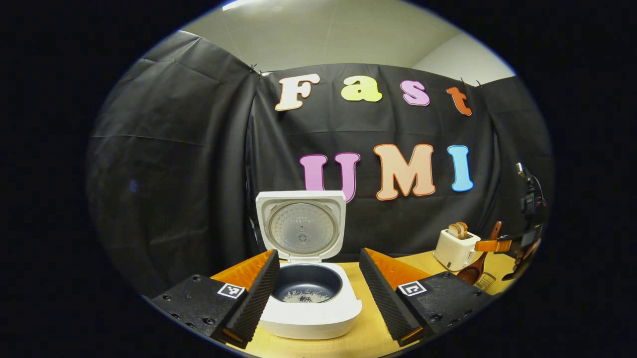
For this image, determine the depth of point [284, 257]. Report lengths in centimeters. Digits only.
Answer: 42.9
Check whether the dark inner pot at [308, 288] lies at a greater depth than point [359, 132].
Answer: No
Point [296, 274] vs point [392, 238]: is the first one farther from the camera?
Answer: No
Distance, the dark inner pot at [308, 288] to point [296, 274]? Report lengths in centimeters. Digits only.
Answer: 7.0
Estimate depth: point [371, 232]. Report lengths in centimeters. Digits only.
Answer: 72.9
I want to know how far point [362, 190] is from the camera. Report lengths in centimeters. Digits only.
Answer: 73.2
